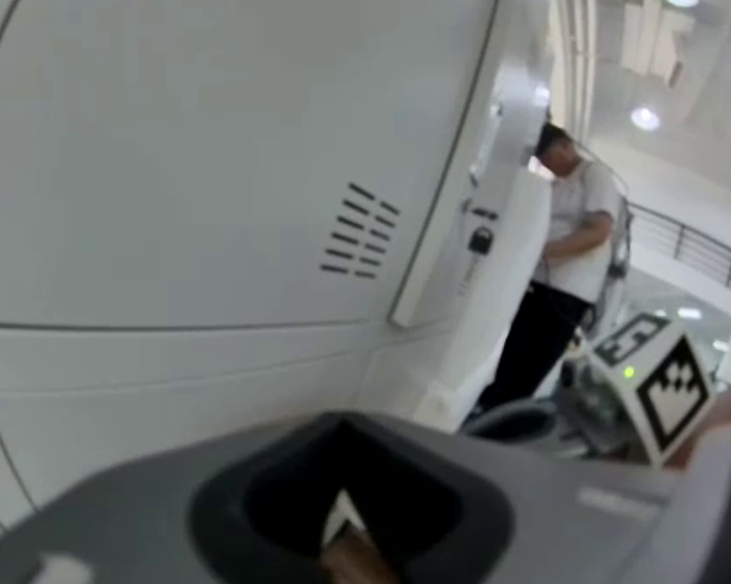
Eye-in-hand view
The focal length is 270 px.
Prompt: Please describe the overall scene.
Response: A large, pale panelled surface with a group of short dark slots occupies much of the view, which appears tilted. On the right, a person in a white shirt and dark trousers stands with head lowered in a bright interior with ceiling lights and a railing. Grey and black equipment fills the lower foreground, beside a block with black and white markers.

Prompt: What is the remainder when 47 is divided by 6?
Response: The remainder is 5.

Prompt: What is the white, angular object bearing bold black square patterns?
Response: It is a block carrying printed fiducial markers.

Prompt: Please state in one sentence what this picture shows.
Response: The picture shows a tilted, close view of a pale panelled surface with slots, with a person standing to the right and grey and black gripper hardware in the foreground.

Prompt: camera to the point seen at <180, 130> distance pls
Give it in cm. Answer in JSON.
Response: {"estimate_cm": 7.9}

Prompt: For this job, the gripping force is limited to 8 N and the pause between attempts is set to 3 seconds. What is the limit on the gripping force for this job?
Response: The gripping force is limited to 8 N.

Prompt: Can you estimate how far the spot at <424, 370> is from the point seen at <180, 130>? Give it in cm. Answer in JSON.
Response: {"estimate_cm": 47.5}

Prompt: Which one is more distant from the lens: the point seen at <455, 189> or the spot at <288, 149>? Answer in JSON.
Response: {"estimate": "point seen at <455, 189>"}

